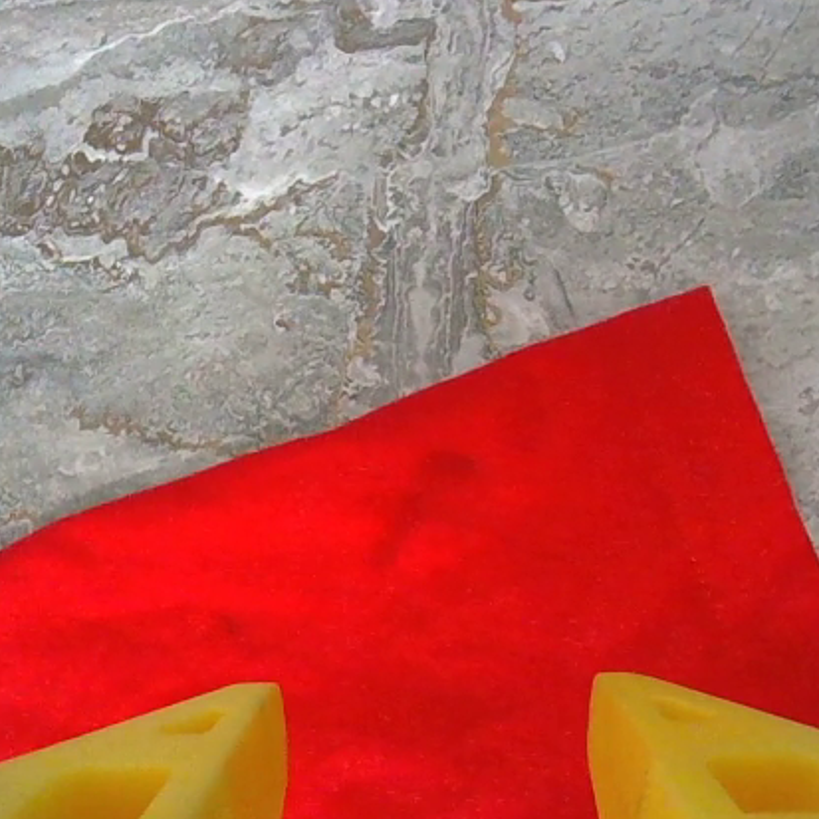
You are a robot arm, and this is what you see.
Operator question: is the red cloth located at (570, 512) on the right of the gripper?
yep
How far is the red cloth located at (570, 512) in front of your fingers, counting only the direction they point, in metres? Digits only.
0.062
